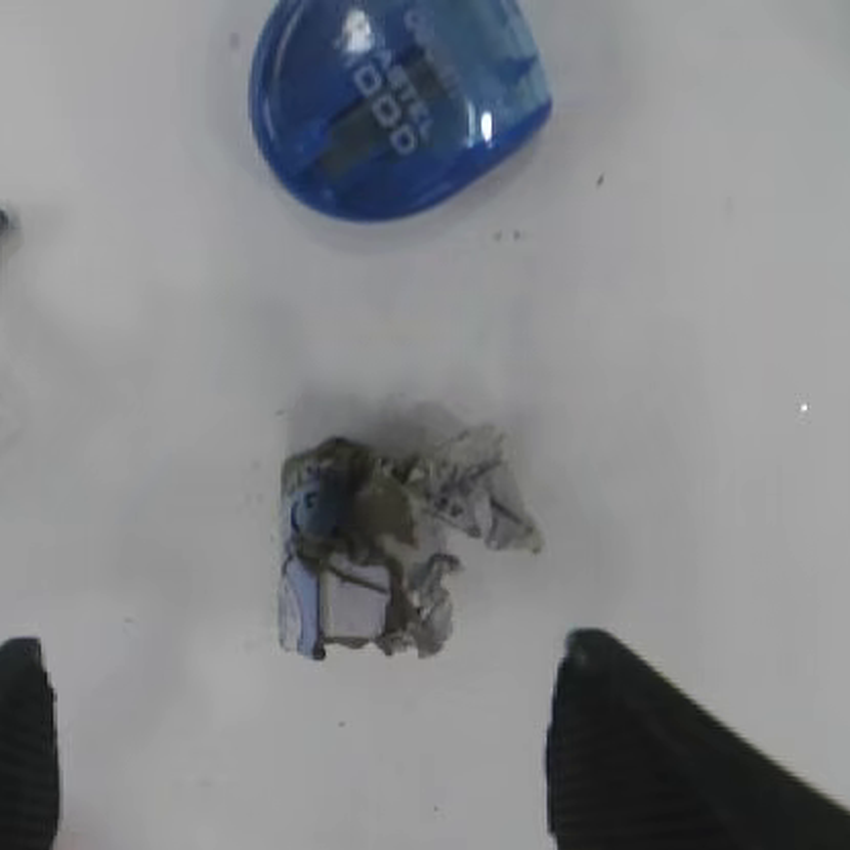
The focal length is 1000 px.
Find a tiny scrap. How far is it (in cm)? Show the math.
Location: (369, 517)
Edges: (285, 555), (539, 534)
Size in pixels = sqrt((539 - 285)^2 + (555 - 534)^2) = 255 px
Real size ≈ 4.0 cm
Depth = focal length * real size / size in pixels = 1000 * 4.0 / 255 = 15.7 cm
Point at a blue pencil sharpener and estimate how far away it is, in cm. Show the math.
Location: (388, 101)
Edges: (250, 110), (549, 110)
Size in pixels = 549 - 250 = 299 px
Real size ≈ 4.2 cm
Depth = focal length * real size / size in pixels = 1000 * 4.2 / 299 = 14.0 cm
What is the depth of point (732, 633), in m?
0.18
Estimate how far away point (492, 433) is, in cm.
16.7
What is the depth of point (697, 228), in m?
0.16
